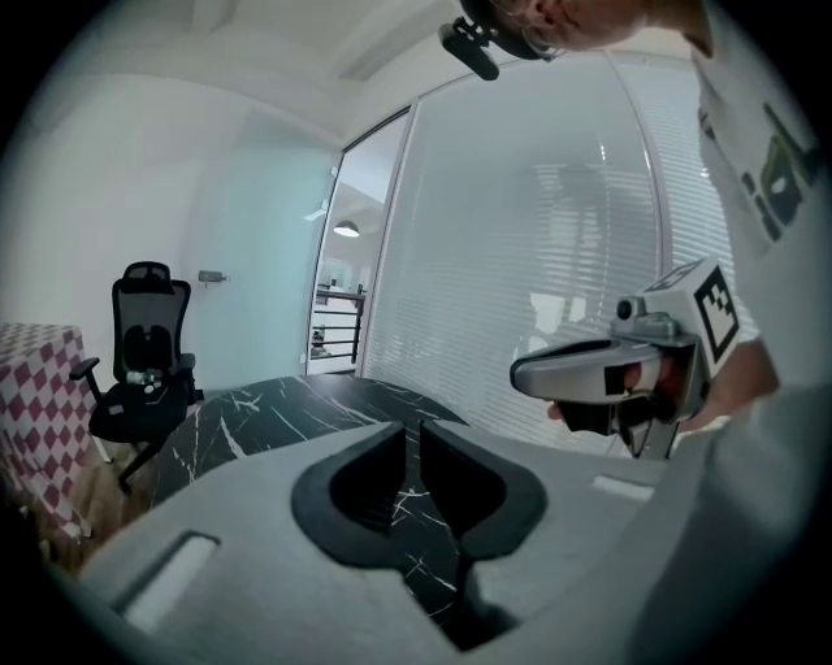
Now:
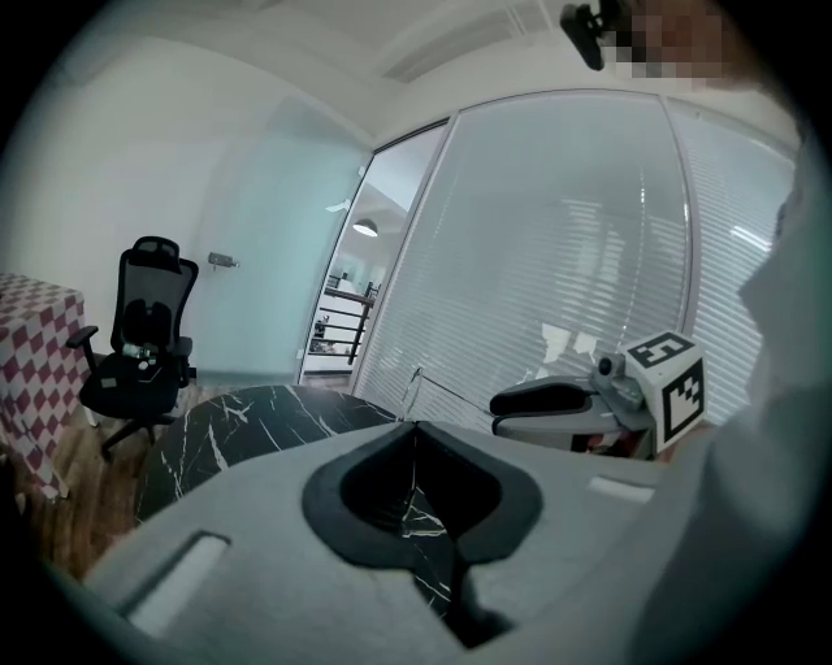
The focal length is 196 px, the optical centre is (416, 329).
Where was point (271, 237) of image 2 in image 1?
[256, 246]
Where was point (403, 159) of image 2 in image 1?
[372, 153]
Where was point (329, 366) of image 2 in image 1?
[333, 368]
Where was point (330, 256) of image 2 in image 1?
[316, 262]
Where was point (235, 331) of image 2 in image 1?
[236, 345]
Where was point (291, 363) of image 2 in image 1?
[296, 367]
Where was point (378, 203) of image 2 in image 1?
[356, 203]
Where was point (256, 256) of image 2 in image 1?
[245, 268]
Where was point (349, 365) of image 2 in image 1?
[352, 364]
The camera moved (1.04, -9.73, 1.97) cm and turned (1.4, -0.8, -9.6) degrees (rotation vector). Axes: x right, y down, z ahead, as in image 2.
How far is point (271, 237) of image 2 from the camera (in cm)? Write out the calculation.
Same point in image 1: (256, 246)
Lens distortion: too large to triangulate
Estimated depth ≈ 120.3 cm
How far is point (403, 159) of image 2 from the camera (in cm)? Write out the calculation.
Same point in image 1: (372, 153)
Lens distortion: too large to triangulate
Estimated depth ≈ 144.7 cm
